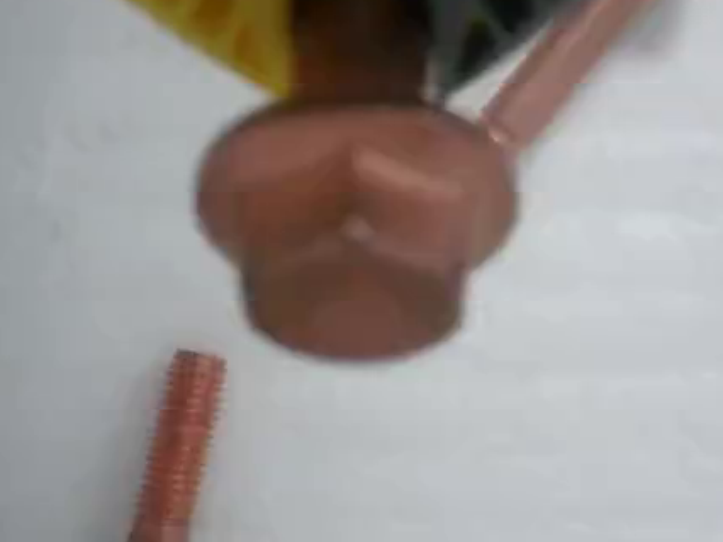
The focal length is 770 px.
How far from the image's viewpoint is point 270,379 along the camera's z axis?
26.6 centimetres

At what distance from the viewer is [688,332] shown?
250mm

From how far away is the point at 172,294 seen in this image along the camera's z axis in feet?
0.893

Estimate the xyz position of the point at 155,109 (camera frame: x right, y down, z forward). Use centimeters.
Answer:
(-7.3, -5.7, 27.4)

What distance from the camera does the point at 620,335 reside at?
0.828ft

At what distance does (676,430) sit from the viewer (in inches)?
9.83

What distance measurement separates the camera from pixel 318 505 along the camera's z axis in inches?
10.36

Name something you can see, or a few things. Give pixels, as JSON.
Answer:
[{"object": "copper bolt", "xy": [352, 238]}]

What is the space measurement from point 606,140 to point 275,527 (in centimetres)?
17.0

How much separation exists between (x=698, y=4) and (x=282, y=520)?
221mm

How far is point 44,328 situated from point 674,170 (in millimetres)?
223

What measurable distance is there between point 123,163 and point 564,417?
17.5cm

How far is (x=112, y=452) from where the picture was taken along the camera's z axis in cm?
27.3

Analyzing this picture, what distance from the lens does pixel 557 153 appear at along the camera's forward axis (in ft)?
0.840

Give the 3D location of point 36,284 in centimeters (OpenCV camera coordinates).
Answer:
(-11.6, 0.5, 27.9)
